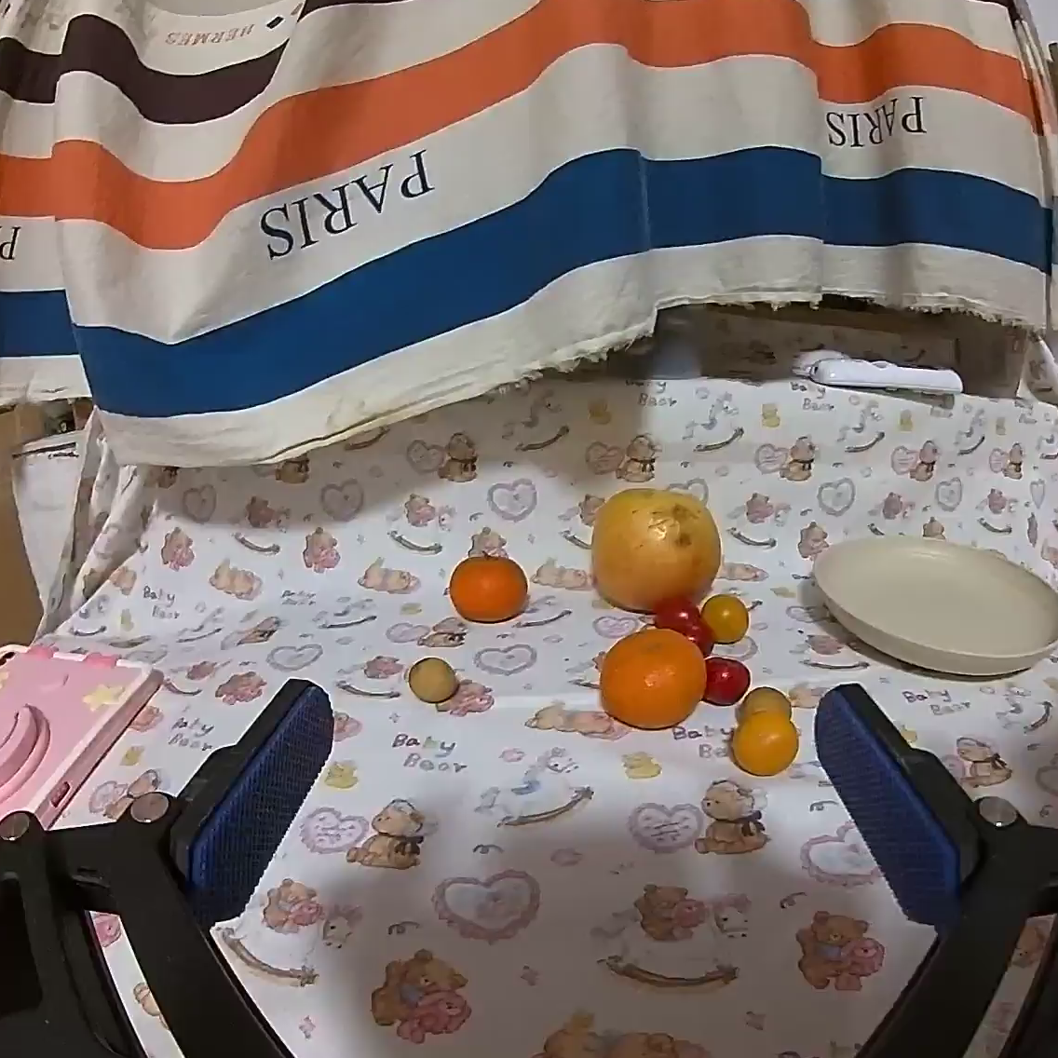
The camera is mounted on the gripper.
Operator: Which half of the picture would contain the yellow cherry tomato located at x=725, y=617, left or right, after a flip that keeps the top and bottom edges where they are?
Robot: left
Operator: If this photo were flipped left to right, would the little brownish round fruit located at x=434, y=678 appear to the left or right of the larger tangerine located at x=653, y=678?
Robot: right
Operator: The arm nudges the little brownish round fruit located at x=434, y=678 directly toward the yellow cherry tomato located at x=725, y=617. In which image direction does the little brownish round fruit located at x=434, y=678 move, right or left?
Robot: right
